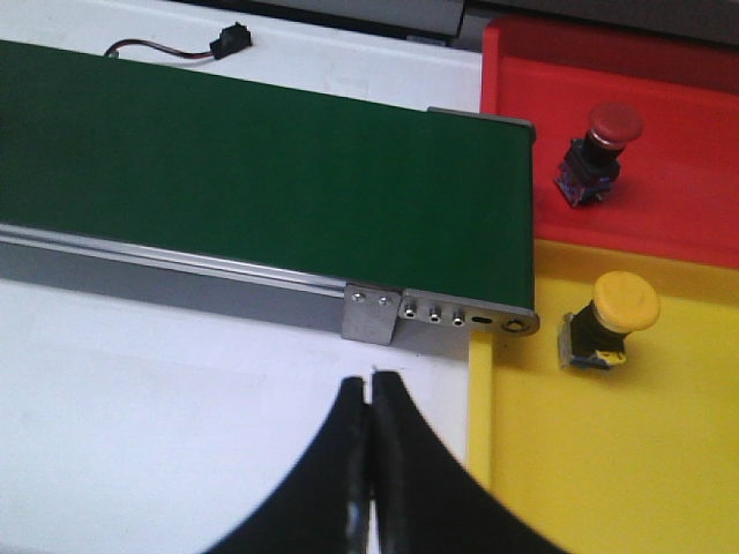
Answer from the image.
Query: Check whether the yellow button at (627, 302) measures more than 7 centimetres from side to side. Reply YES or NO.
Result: NO.
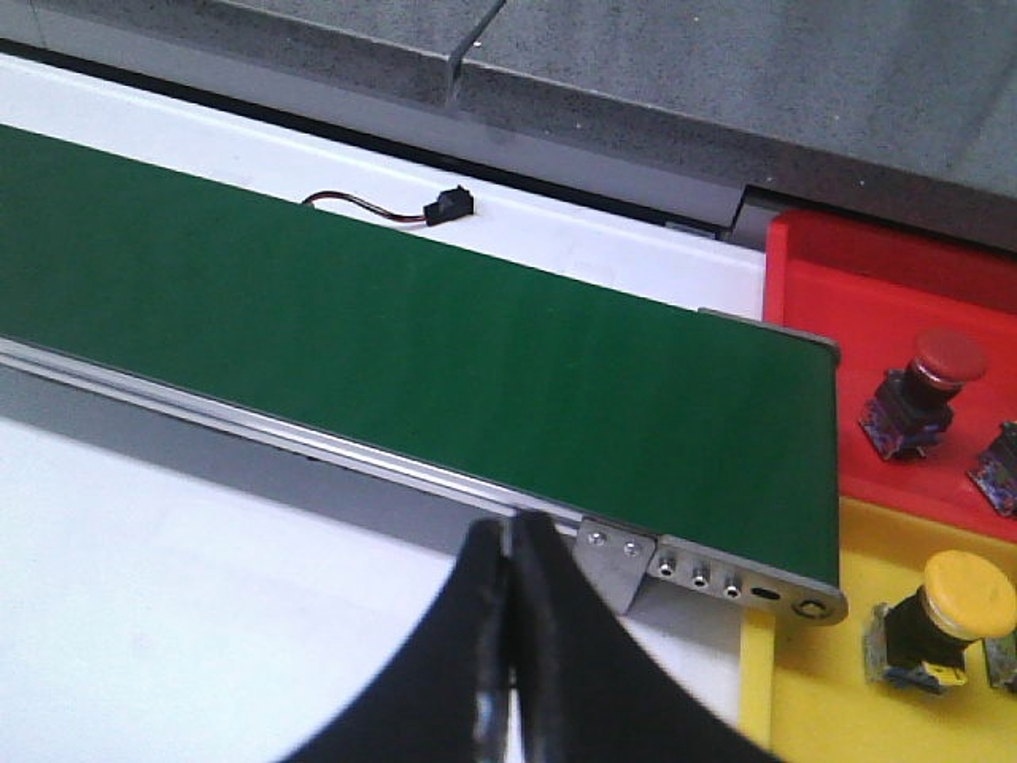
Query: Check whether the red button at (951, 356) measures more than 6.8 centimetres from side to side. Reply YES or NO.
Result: NO.
